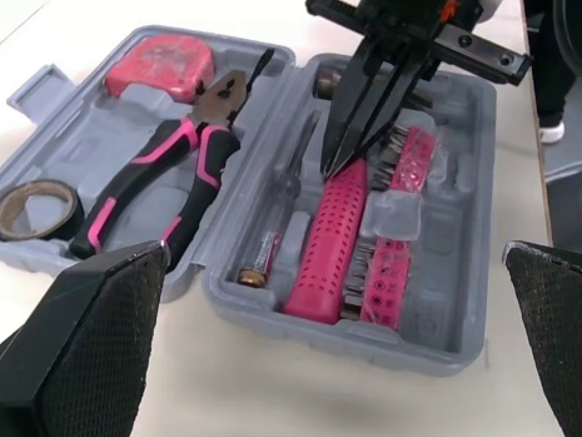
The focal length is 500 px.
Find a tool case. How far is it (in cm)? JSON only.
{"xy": [51, 158], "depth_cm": 27.7}
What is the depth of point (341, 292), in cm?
21.9
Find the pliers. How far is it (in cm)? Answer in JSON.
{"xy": [142, 172], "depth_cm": 26.3}
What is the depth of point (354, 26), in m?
0.253
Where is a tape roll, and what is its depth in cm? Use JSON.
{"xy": [29, 208], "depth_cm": 25.3}
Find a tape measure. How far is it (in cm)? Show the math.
Pixel: (157, 64)
Endpoints: (118, 61), (213, 72)
Apparent size = √((213 − 118)² + (72 − 61)²) = 96 px
Actual size ≈ 6.1 cm
Depth = focal length × actual size ÷ apparent size = 500 × 6.1 ÷ 96 = 31.8 cm
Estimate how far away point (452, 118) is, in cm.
30.2
